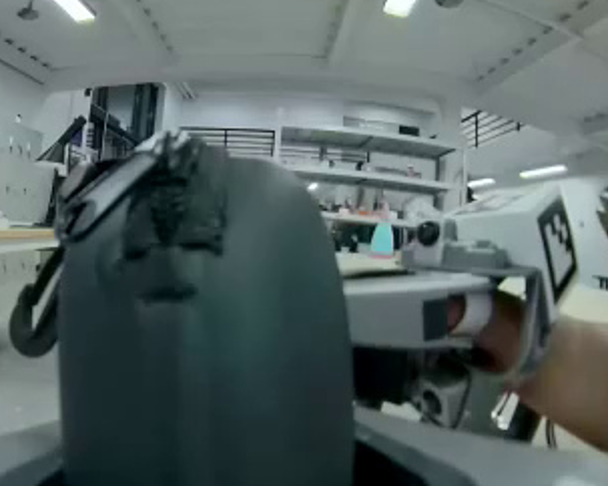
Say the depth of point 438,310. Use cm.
Around 13.4cm.

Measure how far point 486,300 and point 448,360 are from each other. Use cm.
4.0cm or so.

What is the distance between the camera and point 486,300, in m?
0.151m or so.

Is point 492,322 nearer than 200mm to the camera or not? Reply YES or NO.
YES

